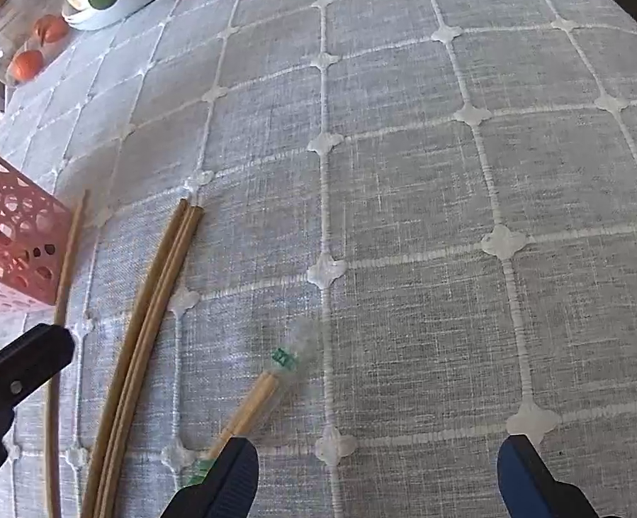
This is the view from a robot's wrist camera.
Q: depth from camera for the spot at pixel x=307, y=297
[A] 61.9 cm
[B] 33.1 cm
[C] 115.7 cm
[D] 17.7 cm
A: D
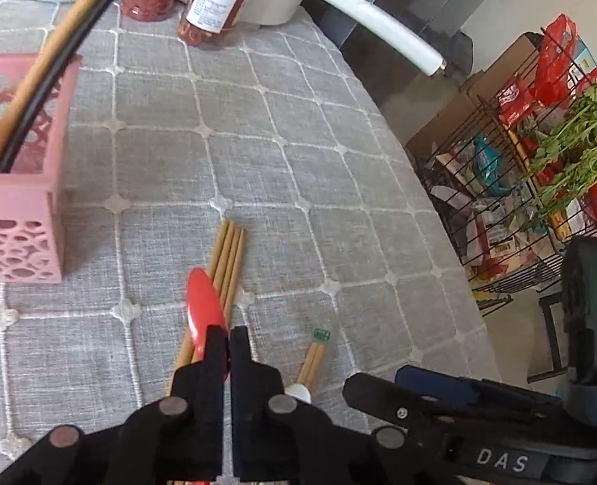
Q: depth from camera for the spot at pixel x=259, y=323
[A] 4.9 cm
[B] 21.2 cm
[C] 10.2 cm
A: B
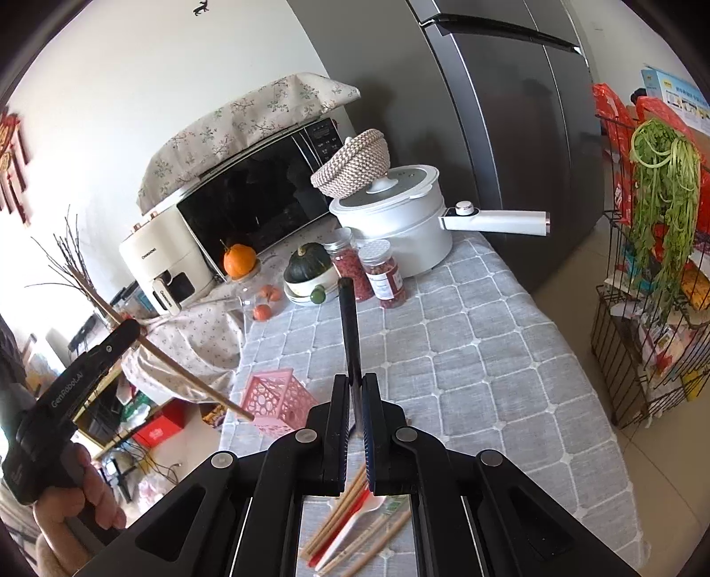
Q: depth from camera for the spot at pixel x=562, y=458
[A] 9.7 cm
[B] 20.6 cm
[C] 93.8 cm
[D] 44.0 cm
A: B
